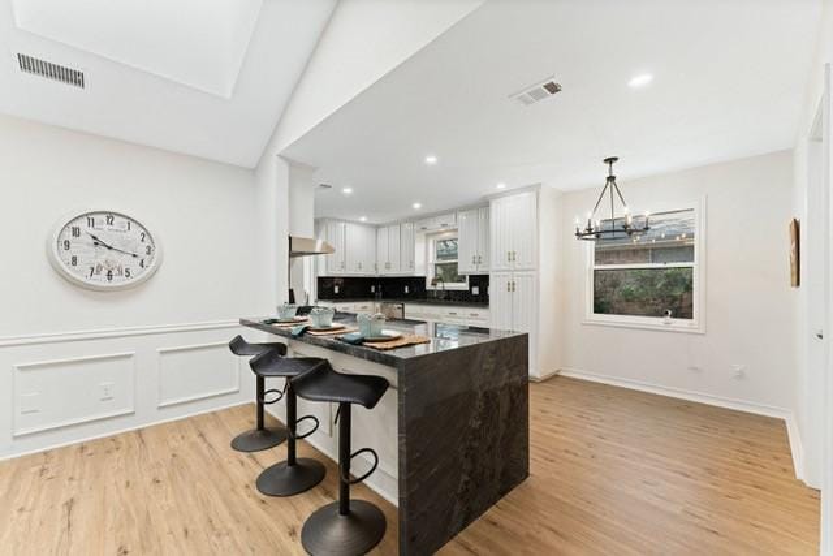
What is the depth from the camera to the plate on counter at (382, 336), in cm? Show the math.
Edge pixels: (364, 337), (402, 334)
Real span across the line of sight ≈ 21.7 cm
Apparent span = √((402 - 364)² + (337 - 334)²) = 38 px
Focal length ≈ 340 px
Depth = focal length × real span / apparent span = 340 × 21.7 / 38 = 194.2 cm
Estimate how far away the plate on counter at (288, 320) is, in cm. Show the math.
Edge pixels: (263, 321), (308, 319)
Real span across the line of sight ≈ 36.0 cm
Apparent span = √((308 - 263)² + (321 - 319)²) = 45 px
Depth = focal length × real span / apparent span = 340 × 36.0 / 45 = 272.0 cm
